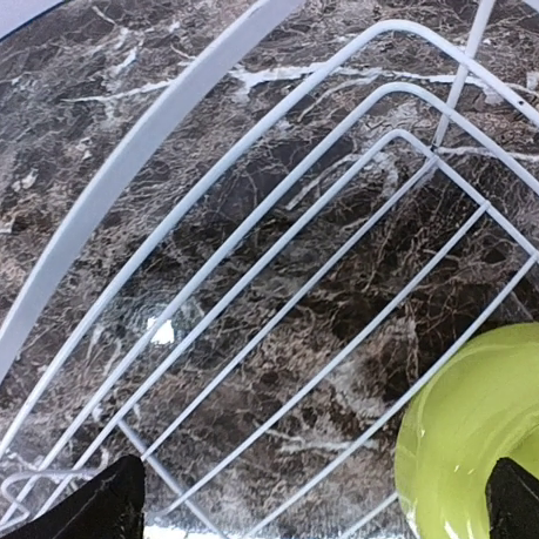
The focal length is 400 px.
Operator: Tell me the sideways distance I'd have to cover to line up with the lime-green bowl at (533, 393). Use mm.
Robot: right: 65 millimetres
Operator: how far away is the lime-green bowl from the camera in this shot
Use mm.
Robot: 105 millimetres
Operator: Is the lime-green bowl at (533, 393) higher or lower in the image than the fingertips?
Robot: higher
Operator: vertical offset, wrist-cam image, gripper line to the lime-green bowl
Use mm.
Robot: up: 12 millimetres
